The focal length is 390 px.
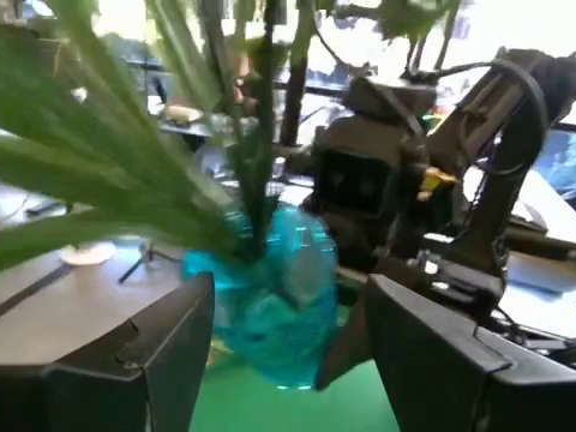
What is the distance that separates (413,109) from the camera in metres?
0.26

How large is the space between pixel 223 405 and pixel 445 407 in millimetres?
446

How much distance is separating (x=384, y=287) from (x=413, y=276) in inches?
5.25

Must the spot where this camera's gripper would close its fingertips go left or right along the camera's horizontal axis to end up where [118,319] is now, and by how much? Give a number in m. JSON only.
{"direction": "left", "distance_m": 0.780}

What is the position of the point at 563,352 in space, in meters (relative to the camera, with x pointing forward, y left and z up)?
(0.593, -0.400, -0.199)

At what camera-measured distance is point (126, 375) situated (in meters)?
0.05

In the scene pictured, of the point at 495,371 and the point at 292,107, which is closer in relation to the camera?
the point at 495,371

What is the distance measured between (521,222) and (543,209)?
0.488 ft

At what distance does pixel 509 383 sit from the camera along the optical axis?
0.06 metres

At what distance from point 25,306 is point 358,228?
1969 millimetres

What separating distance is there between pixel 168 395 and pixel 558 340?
0.72 metres

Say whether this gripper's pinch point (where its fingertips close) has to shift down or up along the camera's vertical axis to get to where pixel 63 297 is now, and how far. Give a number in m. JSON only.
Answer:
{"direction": "down", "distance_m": 0.374}

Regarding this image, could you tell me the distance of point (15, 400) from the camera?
0.03m

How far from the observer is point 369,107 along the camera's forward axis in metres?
0.26

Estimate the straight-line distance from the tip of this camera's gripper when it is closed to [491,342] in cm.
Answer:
5.2

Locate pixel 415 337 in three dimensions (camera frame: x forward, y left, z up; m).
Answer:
(0.079, -0.025, -0.024)

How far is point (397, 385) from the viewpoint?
0.288 feet

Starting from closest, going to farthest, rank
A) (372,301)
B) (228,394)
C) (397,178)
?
1. (372,301)
2. (397,178)
3. (228,394)

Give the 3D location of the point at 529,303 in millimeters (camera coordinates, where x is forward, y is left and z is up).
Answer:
(730, -434, -157)

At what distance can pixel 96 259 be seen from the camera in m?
2.10

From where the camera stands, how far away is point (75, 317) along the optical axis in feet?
5.52

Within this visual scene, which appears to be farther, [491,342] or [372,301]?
[372,301]

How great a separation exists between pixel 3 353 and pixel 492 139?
5.961 feet

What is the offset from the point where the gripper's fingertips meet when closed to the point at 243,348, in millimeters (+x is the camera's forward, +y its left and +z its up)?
(38, 19, -31)

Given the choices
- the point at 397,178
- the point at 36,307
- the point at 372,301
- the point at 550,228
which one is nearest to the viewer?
the point at 372,301

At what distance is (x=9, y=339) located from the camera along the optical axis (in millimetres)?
1513

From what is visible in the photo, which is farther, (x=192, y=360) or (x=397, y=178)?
(x=397, y=178)
